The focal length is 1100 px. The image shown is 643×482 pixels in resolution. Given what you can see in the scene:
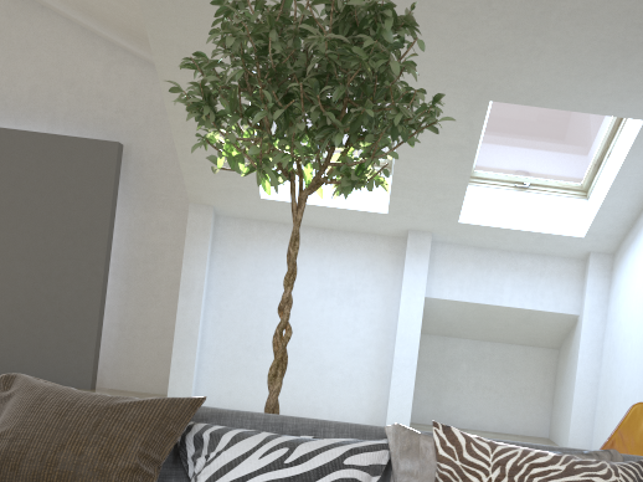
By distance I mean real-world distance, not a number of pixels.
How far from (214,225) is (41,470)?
6.97 m

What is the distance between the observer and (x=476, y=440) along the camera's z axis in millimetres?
2602

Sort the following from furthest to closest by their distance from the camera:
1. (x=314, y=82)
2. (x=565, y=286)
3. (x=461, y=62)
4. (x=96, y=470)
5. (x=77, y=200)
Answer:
1. (x=77, y=200)
2. (x=565, y=286)
3. (x=461, y=62)
4. (x=314, y=82)
5. (x=96, y=470)

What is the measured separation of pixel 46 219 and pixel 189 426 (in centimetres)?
764

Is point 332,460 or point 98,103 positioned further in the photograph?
point 98,103

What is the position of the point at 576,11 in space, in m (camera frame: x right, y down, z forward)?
(1.49, -1.33, 6.44)

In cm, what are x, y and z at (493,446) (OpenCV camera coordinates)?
(41, 49, 258)

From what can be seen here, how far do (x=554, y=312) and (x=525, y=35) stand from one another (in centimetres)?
335

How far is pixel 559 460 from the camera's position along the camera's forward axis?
2.55m

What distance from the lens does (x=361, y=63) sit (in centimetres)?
305

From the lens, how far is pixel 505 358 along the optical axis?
1022 centimetres

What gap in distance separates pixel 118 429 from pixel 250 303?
6.82 m

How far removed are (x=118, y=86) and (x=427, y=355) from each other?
380cm

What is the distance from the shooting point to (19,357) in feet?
33.2

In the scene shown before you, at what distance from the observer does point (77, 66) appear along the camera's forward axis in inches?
417

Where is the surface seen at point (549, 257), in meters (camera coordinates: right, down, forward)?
(1.97, 0.14, 9.42)

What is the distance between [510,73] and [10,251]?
5.18m

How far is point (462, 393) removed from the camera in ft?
33.5

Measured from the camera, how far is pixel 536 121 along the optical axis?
27.1ft

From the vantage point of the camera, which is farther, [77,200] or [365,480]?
[77,200]

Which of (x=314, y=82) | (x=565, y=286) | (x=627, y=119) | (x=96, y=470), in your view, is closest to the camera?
(x=96, y=470)

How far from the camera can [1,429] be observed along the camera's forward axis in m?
2.75

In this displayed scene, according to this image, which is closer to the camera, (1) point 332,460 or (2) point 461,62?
(1) point 332,460
